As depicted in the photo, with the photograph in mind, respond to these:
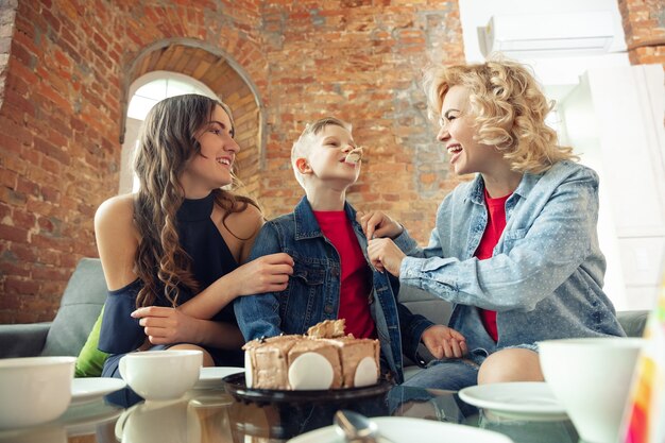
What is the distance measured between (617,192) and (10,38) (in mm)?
4003

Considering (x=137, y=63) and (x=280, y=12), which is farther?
(x=280, y=12)

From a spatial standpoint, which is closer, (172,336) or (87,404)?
(87,404)

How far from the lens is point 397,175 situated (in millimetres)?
3771

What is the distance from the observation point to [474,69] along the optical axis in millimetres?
1428

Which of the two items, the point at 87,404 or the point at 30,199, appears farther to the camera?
the point at 30,199

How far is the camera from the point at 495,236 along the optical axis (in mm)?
1355

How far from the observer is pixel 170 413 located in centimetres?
60

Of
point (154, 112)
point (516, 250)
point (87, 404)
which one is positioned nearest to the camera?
point (87, 404)

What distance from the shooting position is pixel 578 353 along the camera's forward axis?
0.40 m

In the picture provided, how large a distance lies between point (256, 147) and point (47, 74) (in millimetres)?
1688

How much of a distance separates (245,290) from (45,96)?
2.01 metres

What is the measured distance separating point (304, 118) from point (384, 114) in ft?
2.26

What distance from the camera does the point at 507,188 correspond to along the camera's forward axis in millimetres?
1393

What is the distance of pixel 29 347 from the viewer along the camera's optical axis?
189cm

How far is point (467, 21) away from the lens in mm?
3969

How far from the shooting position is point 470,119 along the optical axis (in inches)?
53.1

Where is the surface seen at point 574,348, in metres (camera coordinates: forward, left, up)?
(0.41, -0.22, -0.12)

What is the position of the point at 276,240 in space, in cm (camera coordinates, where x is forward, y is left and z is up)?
(145, 18, -6)

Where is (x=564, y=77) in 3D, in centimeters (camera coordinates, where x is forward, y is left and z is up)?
(390, -202, 125)

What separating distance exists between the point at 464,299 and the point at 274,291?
1.72 ft

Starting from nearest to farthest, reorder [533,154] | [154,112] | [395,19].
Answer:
1. [533,154]
2. [154,112]
3. [395,19]

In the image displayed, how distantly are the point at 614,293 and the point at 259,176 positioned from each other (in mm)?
2907
